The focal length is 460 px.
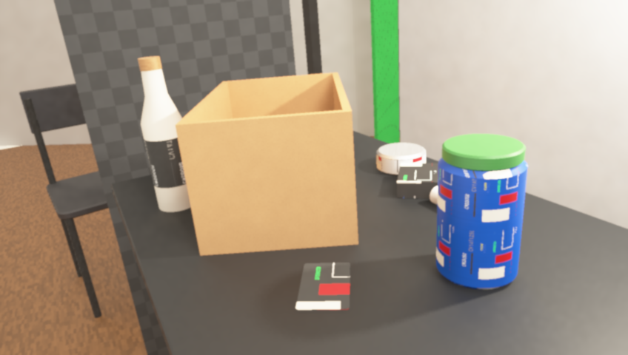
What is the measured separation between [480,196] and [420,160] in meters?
0.350

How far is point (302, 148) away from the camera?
1.734 ft

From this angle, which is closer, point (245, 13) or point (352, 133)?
point (352, 133)

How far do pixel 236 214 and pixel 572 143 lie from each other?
573 millimetres

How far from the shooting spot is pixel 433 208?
2.142ft

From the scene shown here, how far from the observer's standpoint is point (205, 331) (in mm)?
441

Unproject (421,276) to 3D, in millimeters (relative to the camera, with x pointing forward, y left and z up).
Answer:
(499, -117, -108)

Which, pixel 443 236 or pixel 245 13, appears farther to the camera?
pixel 245 13

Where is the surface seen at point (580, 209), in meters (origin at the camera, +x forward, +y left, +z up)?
(0.778, -0.454, -0.055)

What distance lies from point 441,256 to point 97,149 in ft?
2.978

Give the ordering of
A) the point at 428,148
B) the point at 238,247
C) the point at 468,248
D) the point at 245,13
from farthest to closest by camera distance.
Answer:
the point at 245,13
the point at 428,148
the point at 238,247
the point at 468,248

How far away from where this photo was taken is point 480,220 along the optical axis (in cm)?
43.5

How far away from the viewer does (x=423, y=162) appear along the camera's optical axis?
783 millimetres

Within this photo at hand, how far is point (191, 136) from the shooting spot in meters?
0.523

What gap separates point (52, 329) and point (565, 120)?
6.089 ft

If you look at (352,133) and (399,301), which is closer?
(399,301)

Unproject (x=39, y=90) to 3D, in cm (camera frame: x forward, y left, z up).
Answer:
(182.8, 109.5, 34.7)

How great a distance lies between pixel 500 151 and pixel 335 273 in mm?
219

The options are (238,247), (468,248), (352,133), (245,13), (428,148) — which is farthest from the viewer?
(245,13)

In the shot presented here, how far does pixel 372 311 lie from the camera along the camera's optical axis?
0.449 m

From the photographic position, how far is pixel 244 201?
0.552 m

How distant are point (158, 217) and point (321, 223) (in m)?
0.279

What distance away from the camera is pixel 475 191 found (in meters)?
0.427
